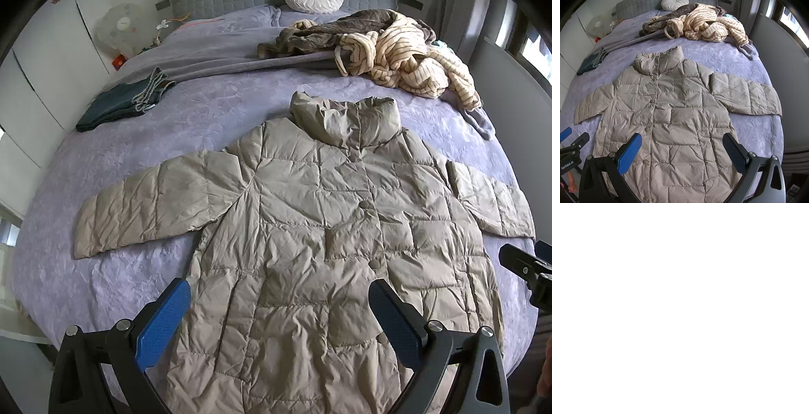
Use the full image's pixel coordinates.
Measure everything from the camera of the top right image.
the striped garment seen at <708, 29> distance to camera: 41.0 centimetres
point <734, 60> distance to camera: 40.5 centimetres
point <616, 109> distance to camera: 31.0 centimetres
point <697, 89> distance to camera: 31.7 centimetres
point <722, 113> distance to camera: 28.3 centimetres
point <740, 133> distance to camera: 27.3 centimetres
